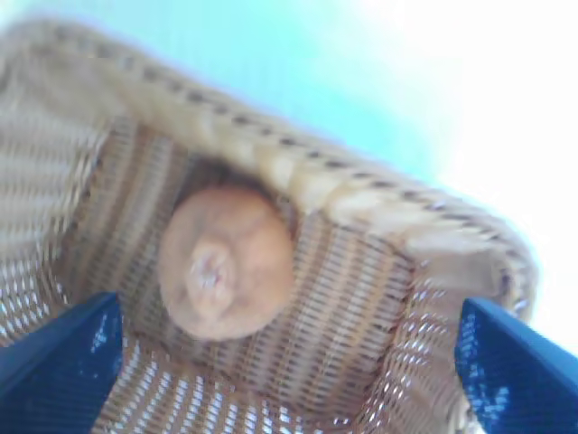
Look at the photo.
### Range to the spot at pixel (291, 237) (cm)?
29.2

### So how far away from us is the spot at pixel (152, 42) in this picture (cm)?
29.0

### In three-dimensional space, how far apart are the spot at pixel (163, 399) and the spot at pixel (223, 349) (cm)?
4.9

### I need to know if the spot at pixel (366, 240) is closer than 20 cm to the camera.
nope

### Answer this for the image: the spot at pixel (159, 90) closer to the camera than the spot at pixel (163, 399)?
yep

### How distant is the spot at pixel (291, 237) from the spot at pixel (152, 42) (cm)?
14.9

